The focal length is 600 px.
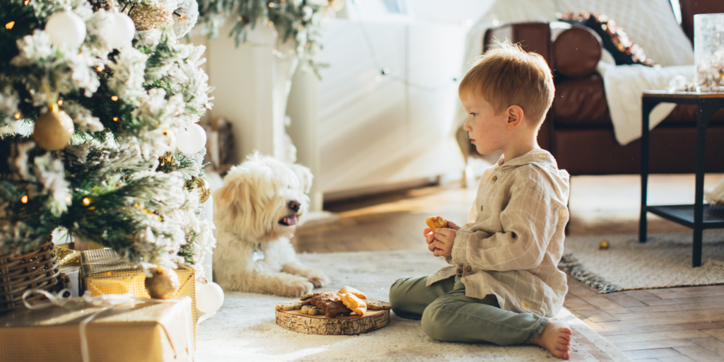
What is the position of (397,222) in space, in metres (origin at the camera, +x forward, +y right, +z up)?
(3.04, 0.18, -0.21)

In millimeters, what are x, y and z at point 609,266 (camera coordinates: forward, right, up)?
(2094, 867, -301)

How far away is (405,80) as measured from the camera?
3.76 m

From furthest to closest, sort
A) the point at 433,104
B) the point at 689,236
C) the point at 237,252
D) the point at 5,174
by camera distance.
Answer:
the point at 433,104 → the point at 689,236 → the point at 237,252 → the point at 5,174

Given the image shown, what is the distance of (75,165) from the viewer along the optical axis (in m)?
1.23

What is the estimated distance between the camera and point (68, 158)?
1.22 metres

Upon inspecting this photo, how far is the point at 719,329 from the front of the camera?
1.51m

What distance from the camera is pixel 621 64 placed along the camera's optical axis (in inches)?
121

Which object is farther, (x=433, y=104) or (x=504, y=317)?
(x=433, y=104)

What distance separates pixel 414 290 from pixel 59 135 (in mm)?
942

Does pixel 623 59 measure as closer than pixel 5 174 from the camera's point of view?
No

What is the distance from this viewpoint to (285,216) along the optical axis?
1.93m

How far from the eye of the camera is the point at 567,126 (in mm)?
2609

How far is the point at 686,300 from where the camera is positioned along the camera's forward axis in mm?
1739

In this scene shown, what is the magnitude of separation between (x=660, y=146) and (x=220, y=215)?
6.17 ft

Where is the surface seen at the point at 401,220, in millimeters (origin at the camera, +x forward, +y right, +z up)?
(3092, 203, -203)

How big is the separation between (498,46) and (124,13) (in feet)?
5.80

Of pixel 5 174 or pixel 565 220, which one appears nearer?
pixel 5 174

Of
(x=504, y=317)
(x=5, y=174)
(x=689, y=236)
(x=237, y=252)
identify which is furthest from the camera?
(x=689, y=236)

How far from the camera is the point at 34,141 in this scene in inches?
42.7

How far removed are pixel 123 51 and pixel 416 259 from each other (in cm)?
143

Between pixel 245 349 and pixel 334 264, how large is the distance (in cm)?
85

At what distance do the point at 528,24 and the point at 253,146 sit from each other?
56.2 inches
